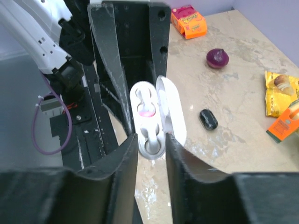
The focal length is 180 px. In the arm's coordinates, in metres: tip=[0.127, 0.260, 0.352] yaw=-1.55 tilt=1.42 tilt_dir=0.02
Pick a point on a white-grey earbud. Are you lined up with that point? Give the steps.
White-grey earbud: at (152, 144)
Where the gripper would land, going straight down: (151, 136)
Error right in the picture ≈ 0.000 m
Error up in the picture ≈ -0.006 m
Picture right, in the arm's axes = (cos(yaw), sin(yaw)) = (cos(-1.55), sin(-1.55)) = (0.021, -1.000)
Picture up, in the arm's axes = (-sin(yaw), cos(yaw)) = (1.000, 0.021)
Move = error right · picture right + error up · picture up = 0.000 · (0.021, -1.000) + (-0.006) · (1.000, 0.021) = (-0.006, 0.000) m
New position = tip + move = (0.127, 0.260) + (-0.006, 0.000) = (0.121, 0.260) m
Length of the move = √((-0.006)² + 0.000²) = 0.006 m
Lined up (within 0.02 m)? 0.006 < 0.02, so yes
